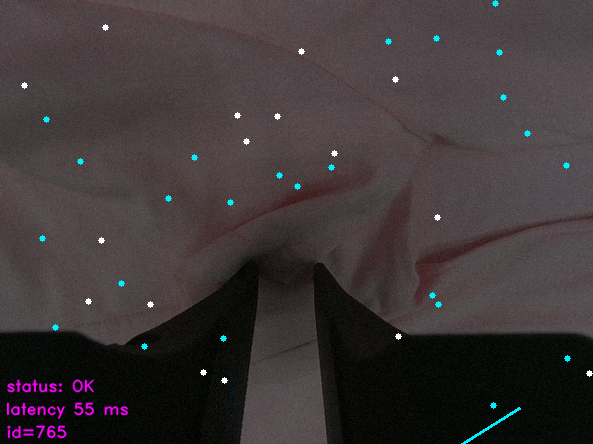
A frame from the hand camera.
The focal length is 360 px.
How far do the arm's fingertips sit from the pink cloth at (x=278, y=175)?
4.1 cm.
